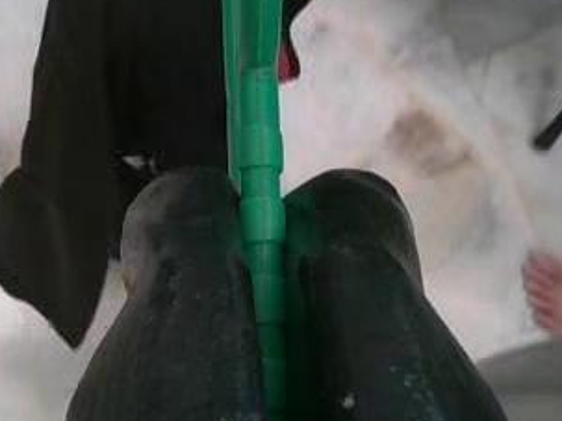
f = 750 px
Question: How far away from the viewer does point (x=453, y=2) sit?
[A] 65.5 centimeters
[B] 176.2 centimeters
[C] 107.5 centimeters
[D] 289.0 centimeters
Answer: C

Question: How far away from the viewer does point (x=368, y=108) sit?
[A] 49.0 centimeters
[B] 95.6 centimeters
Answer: B

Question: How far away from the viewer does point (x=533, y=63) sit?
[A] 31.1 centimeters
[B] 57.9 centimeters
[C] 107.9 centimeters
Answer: C

